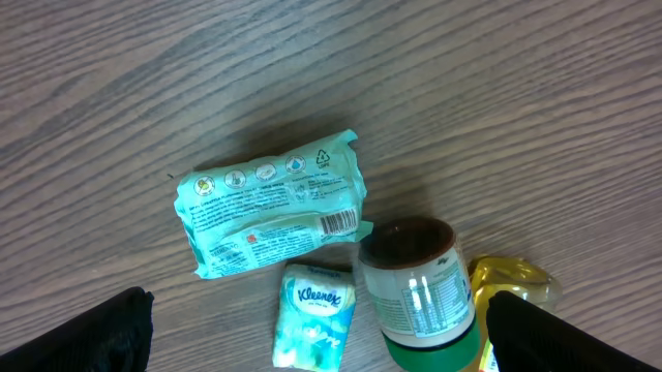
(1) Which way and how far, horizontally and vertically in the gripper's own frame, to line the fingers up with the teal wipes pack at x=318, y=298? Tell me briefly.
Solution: The gripper should go 0.008 m left and 0.096 m down.
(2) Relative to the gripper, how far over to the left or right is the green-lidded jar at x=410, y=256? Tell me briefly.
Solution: 0.049 m right.
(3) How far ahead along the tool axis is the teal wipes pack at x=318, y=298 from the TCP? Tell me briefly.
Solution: Something like 0.106 m.
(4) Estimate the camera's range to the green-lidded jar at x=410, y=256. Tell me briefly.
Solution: That's 0.201 m.
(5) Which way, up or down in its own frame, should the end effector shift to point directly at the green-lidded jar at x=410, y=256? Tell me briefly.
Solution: It's down in the gripper's frame.
